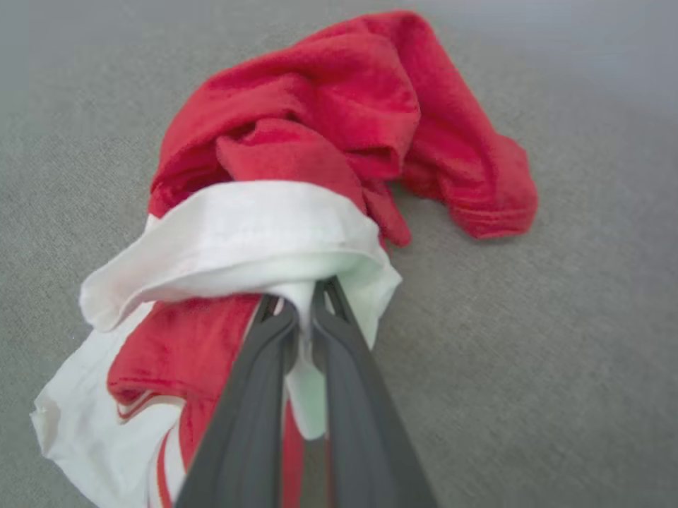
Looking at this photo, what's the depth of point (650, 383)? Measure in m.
0.173 meters.

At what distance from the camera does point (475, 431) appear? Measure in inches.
6.5 inches.

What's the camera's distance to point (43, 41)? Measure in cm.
28.9 centimeters.

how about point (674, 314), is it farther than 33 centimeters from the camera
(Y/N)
N.

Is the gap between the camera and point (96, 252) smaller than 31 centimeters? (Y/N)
Y.

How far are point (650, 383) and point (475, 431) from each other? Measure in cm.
8.7 centimeters.

